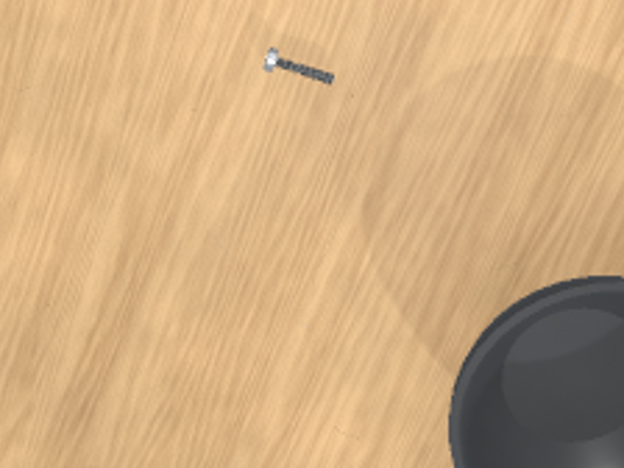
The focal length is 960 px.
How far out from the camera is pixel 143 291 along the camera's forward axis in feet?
1.11

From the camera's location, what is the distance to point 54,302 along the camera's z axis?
1.112 feet

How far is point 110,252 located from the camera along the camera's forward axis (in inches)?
13.10

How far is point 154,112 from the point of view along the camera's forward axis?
31.6 centimetres

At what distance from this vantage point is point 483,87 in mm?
314

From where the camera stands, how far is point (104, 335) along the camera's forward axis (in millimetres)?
344

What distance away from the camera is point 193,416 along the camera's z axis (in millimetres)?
355

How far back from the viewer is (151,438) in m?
0.36
